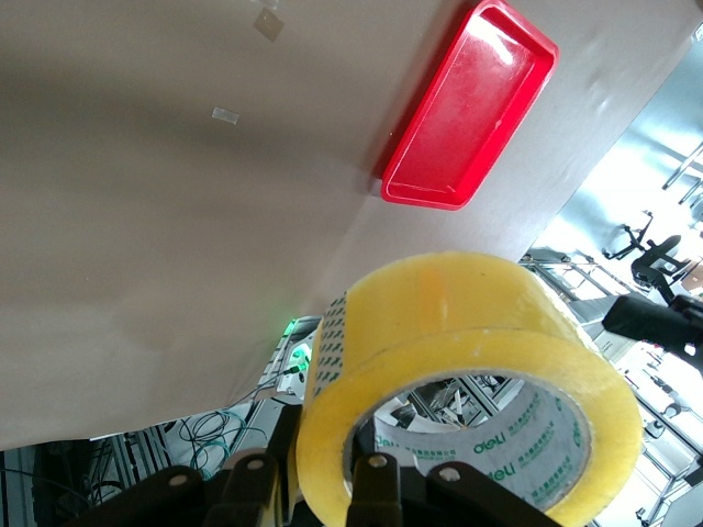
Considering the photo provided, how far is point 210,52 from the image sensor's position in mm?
459

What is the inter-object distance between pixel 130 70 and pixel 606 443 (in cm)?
49.6

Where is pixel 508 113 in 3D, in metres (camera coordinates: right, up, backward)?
(0.298, 0.301, -0.825)

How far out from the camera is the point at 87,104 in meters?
0.426

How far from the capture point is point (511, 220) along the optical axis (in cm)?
115.9

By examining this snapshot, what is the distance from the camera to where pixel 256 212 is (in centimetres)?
64.1

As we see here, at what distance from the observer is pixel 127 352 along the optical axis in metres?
0.678

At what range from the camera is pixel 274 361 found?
947 mm

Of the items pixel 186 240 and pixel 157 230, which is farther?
pixel 186 240

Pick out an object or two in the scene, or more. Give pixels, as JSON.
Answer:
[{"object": "roll", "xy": [468, 380]}]

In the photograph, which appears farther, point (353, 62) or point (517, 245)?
point (517, 245)

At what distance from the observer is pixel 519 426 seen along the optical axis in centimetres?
17.4

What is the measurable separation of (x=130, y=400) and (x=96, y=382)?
9.3 cm

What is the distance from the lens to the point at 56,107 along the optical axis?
1.354ft

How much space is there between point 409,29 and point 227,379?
0.728m

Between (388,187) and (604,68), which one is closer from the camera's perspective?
(388,187)

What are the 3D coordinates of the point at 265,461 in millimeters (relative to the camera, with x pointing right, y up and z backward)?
(-25, -54, -119)

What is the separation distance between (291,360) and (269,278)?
251 millimetres
